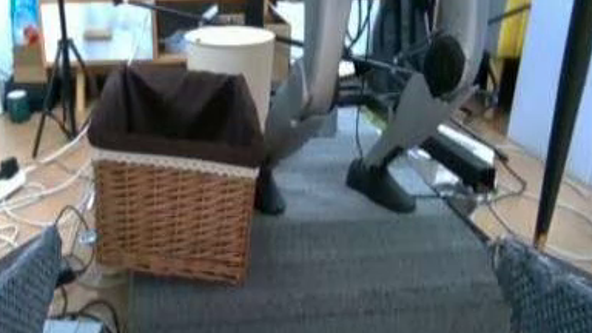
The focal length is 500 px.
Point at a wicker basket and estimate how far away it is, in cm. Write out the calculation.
Pixel: (173, 215)
Opposite edges: (97, 208), (251, 225)
Span in the image = √((251 - 97)² + (225 - 208)²) = 155 px
Physical span ≈ 28.8 cm
Depth = focal length × physical span / span in the image = 500 × 28.8 / 155 = 92.9 cm
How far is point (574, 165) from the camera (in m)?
1.710
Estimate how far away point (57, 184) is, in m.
1.677
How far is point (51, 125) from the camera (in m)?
2.150
